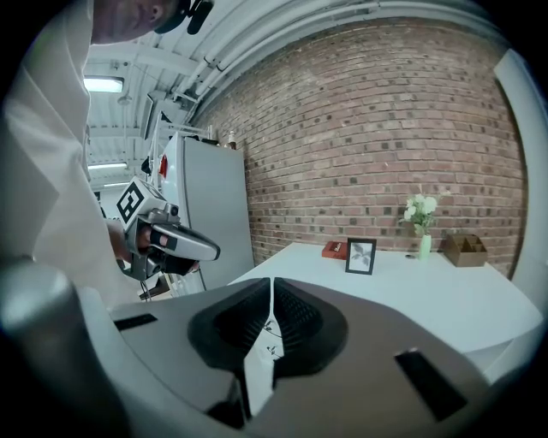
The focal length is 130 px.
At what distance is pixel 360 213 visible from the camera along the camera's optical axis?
2.186ft

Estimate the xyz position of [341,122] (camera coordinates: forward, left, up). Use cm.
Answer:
(62.8, -39.4, 56.1)

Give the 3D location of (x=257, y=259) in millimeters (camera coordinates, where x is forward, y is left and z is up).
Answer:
(1198, 172, -413)

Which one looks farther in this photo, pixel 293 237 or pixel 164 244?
pixel 293 237

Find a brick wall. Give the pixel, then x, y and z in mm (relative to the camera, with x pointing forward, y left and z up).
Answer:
(384, 145), at (524, -589, 381)

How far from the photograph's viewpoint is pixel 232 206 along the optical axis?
0.947 metres

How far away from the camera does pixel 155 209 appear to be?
0.177 meters

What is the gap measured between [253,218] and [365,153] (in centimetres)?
95.8

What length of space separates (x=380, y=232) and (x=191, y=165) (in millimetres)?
1166

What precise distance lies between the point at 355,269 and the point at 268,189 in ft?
2.609

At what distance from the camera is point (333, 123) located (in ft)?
2.148

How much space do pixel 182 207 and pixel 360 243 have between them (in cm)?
90.1

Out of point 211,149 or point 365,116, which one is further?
point 211,149

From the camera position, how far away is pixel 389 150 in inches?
20.34

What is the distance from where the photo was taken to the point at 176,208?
0.212m

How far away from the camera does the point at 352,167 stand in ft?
2.133

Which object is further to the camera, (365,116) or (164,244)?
(365,116)

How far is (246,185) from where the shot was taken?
114.7cm
